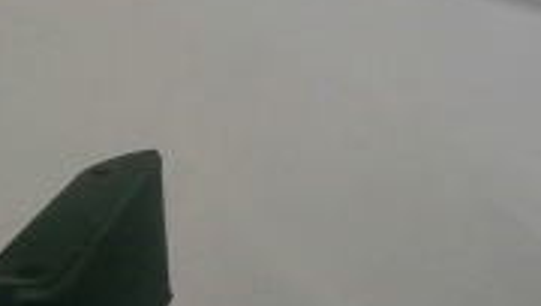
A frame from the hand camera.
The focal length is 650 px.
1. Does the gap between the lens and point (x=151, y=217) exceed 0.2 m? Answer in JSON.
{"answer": false}
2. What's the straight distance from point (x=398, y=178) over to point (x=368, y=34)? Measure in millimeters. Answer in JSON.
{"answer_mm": 63}
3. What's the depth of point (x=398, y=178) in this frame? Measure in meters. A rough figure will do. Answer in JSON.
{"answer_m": 0.18}
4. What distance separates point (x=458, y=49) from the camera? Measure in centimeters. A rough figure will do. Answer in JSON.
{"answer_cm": 21}
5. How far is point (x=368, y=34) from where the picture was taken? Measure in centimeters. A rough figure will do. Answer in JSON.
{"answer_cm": 22}
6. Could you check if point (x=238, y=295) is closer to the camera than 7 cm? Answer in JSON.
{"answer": false}
